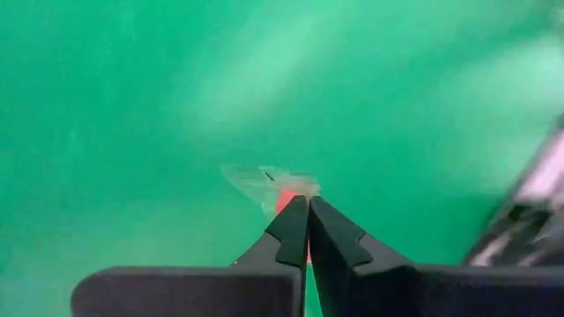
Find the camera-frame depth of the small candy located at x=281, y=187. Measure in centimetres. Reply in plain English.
Measured from the camera, the small candy located at x=281, y=187 is 22.2 centimetres away.

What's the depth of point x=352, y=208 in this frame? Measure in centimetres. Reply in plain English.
The camera is separated from point x=352, y=208 by 24.7 centimetres.

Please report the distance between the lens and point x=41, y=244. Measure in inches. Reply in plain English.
The camera sees point x=41, y=244 at a depth of 6.6 inches.

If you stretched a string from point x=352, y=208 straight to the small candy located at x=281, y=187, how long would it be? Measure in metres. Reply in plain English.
A straight line from point x=352, y=208 to the small candy located at x=281, y=187 would be 0.069 metres long.

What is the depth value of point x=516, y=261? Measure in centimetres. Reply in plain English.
Point x=516, y=261 lies at roughly 27.4 centimetres from the camera.

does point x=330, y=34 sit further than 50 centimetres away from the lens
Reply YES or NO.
NO

